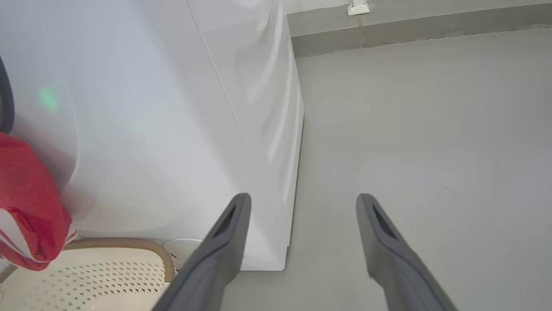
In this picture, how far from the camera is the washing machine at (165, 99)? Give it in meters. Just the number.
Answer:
0.181
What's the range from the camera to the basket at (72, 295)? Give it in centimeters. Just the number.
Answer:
41.6
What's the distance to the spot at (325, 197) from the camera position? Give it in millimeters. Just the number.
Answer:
471
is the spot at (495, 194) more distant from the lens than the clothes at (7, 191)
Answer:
yes
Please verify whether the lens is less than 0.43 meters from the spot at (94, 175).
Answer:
yes
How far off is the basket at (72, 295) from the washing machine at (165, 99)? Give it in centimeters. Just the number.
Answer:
41.7
